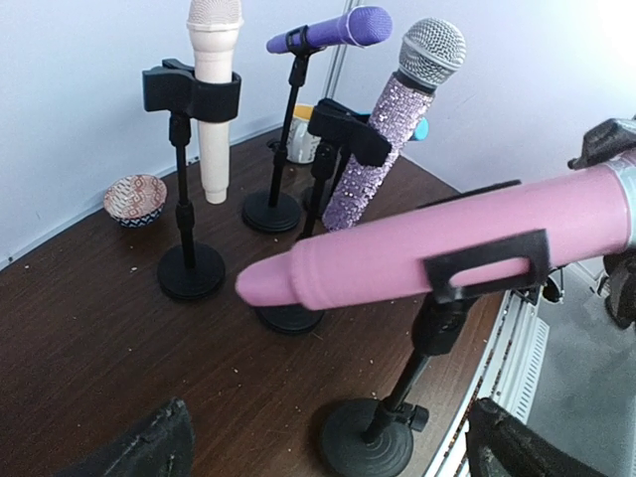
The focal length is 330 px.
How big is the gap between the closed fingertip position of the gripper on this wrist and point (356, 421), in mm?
324

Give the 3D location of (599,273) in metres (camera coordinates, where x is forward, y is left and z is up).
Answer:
(0.740, -0.783, -0.072)

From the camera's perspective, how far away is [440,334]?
0.157m

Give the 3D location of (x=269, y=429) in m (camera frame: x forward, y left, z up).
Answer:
(0.373, 0.071, -0.227)

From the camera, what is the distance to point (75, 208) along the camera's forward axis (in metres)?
0.519

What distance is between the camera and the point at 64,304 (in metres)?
0.400

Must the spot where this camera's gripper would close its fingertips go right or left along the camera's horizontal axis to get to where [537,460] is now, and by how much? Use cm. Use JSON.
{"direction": "right", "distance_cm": 4.6}

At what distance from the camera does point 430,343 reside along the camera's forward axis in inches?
6.41

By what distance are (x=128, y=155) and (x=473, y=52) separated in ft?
2.764

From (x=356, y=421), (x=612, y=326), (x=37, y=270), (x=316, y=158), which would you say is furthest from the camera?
(x=612, y=326)

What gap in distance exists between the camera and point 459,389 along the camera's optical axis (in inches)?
18.32

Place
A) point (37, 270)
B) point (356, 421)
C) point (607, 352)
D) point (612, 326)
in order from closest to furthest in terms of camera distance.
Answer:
point (356, 421), point (37, 270), point (607, 352), point (612, 326)

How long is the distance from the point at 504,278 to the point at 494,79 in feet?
2.708

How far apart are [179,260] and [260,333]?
174 millimetres

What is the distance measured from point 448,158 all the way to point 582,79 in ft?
1.472

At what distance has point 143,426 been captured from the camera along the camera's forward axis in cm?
7.0

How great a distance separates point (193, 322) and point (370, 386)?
26.8 cm

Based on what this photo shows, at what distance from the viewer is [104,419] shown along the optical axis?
1.045 ft

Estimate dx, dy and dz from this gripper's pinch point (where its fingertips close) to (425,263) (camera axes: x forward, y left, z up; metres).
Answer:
(0.022, -0.034, 0.048)

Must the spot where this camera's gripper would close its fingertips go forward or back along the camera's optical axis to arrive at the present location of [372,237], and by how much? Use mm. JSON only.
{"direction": "forward", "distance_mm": 32}

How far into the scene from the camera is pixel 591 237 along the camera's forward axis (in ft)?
0.291

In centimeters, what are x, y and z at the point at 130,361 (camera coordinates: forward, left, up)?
(38.2, 26.5, -15.2)

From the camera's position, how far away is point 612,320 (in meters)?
0.661

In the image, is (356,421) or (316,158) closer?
(316,158)

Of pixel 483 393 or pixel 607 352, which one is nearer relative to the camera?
pixel 483 393

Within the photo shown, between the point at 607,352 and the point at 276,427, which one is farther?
the point at 607,352

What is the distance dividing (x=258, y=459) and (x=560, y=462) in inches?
15.04
